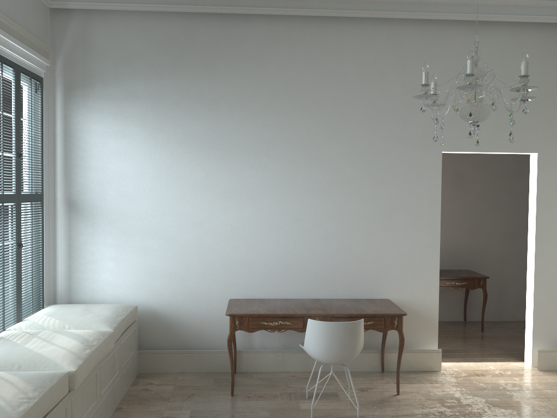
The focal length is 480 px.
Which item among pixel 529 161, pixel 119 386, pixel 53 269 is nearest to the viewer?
pixel 119 386

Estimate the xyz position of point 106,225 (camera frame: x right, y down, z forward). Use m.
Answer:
(-1.53, 0.15, 4.30)

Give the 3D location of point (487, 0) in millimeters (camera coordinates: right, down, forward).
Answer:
(1839, -1835, 4253)

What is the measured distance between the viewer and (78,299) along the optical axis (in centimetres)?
431

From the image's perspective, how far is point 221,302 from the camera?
172 inches

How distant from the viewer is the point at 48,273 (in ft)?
13.8

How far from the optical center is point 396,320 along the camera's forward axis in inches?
151

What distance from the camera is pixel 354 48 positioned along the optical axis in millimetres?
4359

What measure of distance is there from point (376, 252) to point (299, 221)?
76cm

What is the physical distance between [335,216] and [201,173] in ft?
4.18

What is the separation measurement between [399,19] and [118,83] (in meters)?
2.59

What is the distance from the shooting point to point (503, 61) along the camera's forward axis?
4429 millimetres

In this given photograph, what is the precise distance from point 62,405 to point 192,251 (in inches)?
76.0

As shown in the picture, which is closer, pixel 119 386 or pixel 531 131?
pixel 119 386

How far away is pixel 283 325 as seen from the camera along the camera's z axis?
3.78 m

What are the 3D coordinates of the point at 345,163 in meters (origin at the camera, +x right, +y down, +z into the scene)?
(0.61, -0.41, 4.39)

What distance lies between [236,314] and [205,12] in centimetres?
259

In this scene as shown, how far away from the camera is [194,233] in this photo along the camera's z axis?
4343mm

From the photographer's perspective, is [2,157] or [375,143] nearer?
[2,157]

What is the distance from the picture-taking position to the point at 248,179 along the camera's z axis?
14.3 ft

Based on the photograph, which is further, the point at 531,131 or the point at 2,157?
the point at 531,131

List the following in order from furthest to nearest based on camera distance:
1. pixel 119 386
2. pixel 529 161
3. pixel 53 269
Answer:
1. pixel 529 161
2. pixel 53 269
3. pixel 119 386

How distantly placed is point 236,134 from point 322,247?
4.21 ft
